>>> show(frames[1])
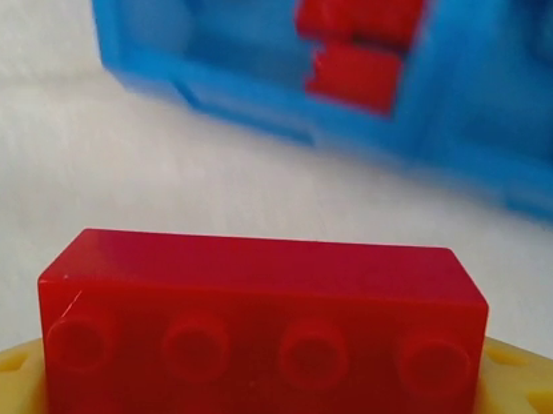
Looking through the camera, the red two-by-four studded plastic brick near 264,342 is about 0.074 meters away.
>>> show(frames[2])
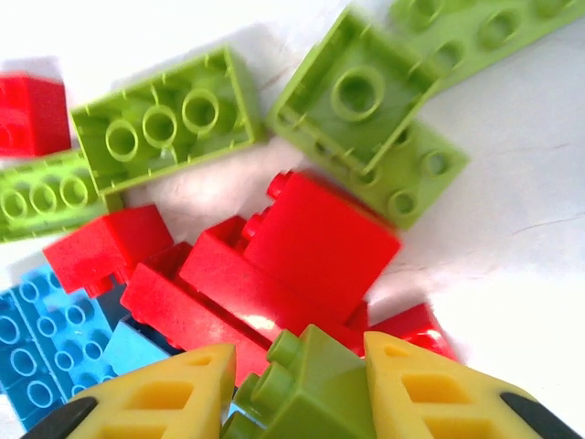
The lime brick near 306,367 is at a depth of 0.079 meters.
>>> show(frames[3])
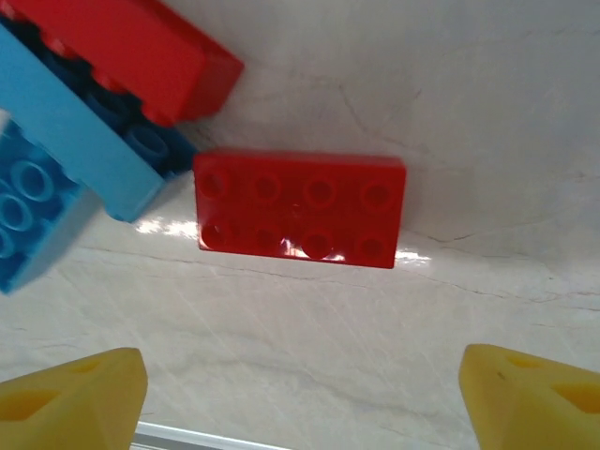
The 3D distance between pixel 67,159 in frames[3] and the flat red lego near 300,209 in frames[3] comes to 0.068 meters.
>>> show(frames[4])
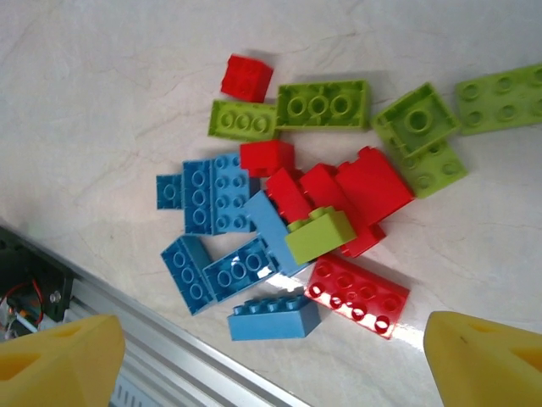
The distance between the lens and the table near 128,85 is 0.350 meters.
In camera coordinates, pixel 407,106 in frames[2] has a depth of 0.098 meters.
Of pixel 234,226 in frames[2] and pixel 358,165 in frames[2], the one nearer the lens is pixel 358,165 in frames[2].
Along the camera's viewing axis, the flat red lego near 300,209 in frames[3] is 0.110 meters out.
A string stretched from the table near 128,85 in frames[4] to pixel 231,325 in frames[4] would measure 0.267 meters.
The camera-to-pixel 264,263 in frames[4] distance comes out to 0.255 meters.
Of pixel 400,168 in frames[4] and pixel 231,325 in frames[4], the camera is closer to pixel 400,168 in frames[4].
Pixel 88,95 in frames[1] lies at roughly 0.305 meters from the camera.
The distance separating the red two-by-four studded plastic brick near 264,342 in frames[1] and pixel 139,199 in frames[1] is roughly 0.231 meters.
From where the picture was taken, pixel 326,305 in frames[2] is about 0.111 meters away.
